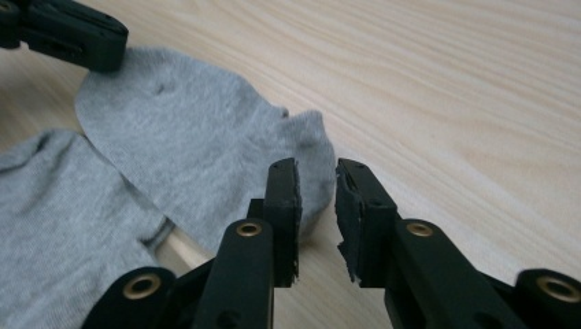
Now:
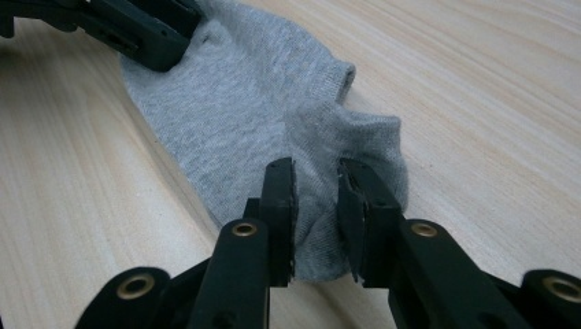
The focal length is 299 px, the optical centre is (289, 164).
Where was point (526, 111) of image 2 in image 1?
[380, 162]
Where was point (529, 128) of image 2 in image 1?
[381, 178]
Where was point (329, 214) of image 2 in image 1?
hidden
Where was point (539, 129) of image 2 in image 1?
[389, 178]
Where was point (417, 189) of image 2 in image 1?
hidden
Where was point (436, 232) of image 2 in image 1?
on the gripper
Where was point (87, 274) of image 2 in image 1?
out of view
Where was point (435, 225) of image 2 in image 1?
on the gripper
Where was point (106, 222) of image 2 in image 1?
out of view
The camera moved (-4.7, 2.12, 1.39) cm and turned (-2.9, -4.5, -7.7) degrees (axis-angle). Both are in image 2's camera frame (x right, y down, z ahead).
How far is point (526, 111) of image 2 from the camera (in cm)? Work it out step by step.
In image 1: (380, 162)
Lens distortion: small
Without the rotation = (380, 162) rotated by (2.9, 4.5, 7.7) degrees = (407, 161)
Shift in x = 407 − 526 = -119 px
Pixels from centre = 407 − 289 = 118 px
Depth = (focal length × move right − pixels from centre × move ahead) ÷ shift = (299 × (-4.7) − 118 × 1.39) ÷ (-119) = (-1405.3 − 164.02) ÷ (-119) = -1569.32 ÷ (-119) = 13.2 cm
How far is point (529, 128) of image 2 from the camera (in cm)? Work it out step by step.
In image 1: (381, 178)
Lens distortion: small
Without the rotation = (381, 178) rotated by (2.9, 4.5, 7.7) degrees = (405, 177)
Shift in x = 405 − 529 = -124 px
Pixels from centre = 405 − 289 = 116 px
Depth = (focal length × move right − pixels from centre × move ahead) ÷ shift = (299 × (-4.7) − 116 × 1.39) ÷ (-124) = (-1405.3 − 161.24) ÷ (-124) = -1566.54 ÷ (-124) = 12.6 cm
